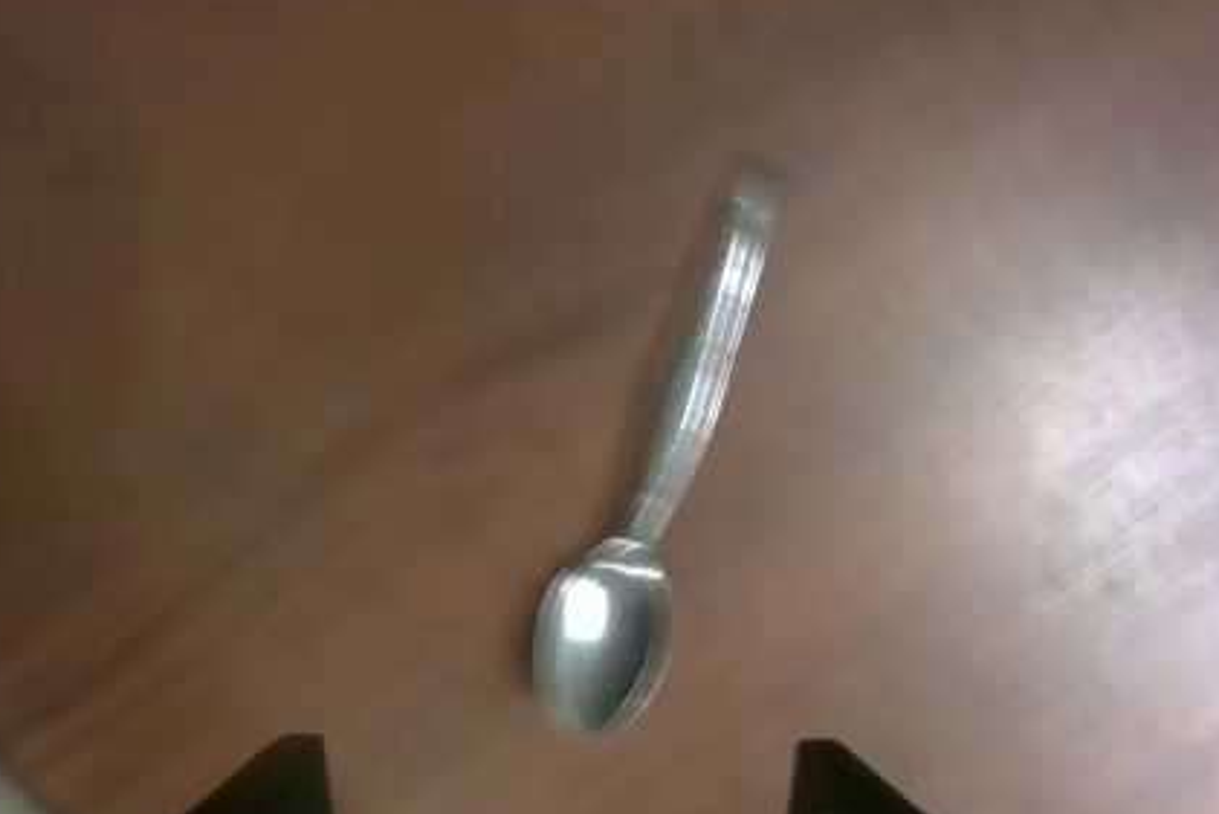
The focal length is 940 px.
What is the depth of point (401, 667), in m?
0.228
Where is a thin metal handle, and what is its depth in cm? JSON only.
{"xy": [702, 380], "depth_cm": 21.2}
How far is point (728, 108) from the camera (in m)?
0.196
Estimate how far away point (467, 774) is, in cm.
23.8
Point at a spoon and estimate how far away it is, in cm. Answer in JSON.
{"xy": [603, 615], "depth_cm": 22.7}
